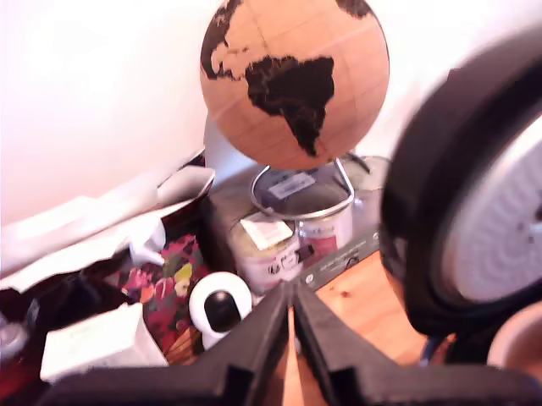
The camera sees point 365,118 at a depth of eighteen inches.
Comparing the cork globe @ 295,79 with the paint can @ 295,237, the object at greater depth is the paint can.
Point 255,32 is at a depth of sixteen inches.
